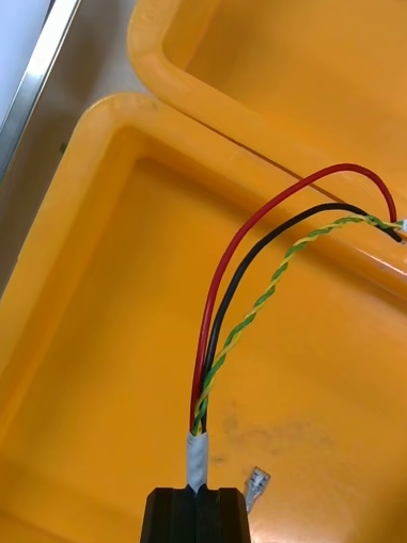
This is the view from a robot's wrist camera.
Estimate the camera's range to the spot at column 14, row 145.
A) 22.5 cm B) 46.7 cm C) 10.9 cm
A) 22.5 cm
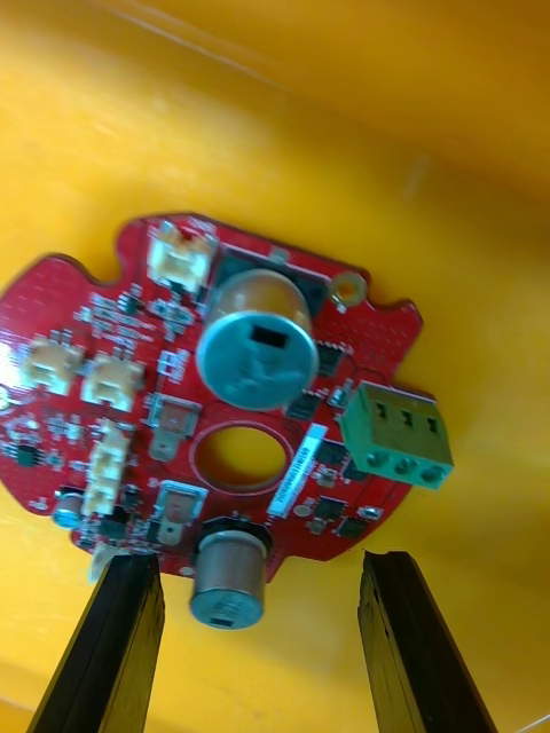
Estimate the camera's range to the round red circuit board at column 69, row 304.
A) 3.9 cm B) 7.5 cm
B) 7.5 cm
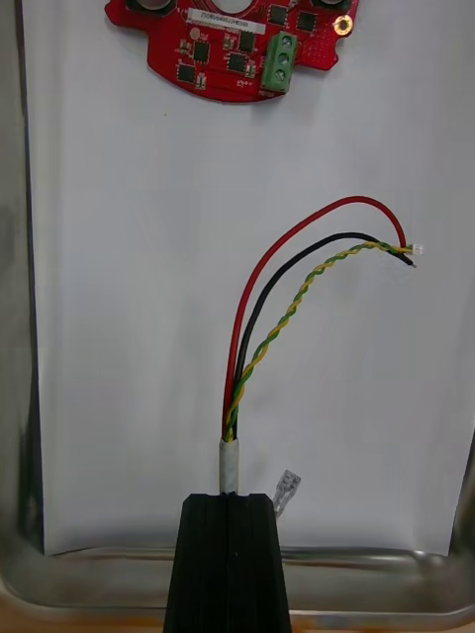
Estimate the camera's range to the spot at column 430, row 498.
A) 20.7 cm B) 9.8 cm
A) 20.7 cm
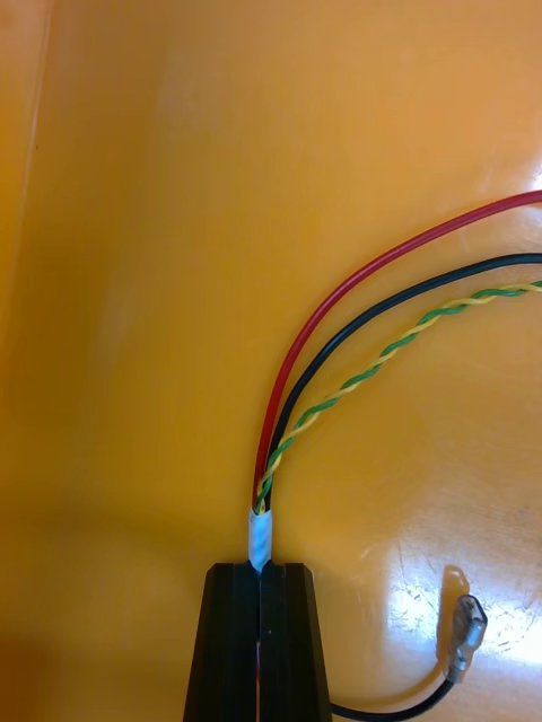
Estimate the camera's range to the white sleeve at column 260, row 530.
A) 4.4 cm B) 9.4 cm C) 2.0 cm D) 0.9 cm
B) 9.4 cm
